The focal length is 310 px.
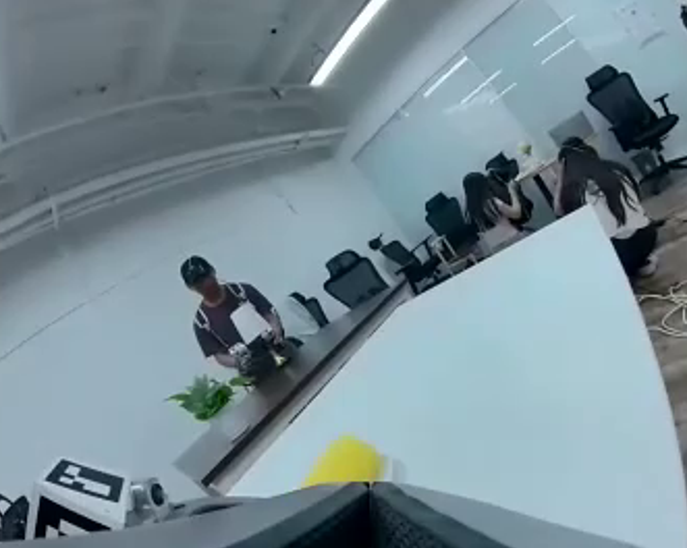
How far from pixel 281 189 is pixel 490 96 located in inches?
108.00

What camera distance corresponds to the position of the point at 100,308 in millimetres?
2366

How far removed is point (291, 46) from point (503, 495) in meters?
4.31

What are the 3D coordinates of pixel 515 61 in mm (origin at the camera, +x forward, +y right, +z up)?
(2857, 1766, 2361)

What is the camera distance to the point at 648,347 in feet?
0.55

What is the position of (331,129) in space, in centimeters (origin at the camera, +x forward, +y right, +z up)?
(430.8, -18.9, 201.1)

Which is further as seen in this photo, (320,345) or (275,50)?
(275,50)

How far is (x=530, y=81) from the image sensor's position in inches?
112.48

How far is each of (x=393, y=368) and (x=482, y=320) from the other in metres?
0.17

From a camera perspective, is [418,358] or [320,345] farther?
[320,345]

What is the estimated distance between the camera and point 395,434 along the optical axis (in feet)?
1.02

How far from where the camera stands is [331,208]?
4.38m

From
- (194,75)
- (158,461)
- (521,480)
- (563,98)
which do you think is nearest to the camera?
(521,480)

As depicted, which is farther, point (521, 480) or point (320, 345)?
point (320, 345)

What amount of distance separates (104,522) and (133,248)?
325.0 centimetres

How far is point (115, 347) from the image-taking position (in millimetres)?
2293

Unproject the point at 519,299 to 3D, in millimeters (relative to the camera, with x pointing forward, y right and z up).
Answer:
(413, 254, -32)

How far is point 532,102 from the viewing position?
2.93 metres

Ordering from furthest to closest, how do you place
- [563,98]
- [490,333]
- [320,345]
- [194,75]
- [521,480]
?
1. [194,75]
2. [563,98]
3. [320,345]
4. [490,333]
5. [521,480]

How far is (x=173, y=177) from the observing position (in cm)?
290.4

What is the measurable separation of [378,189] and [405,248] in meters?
0.97

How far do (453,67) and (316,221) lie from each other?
8.204 ft

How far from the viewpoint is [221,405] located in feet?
2.73
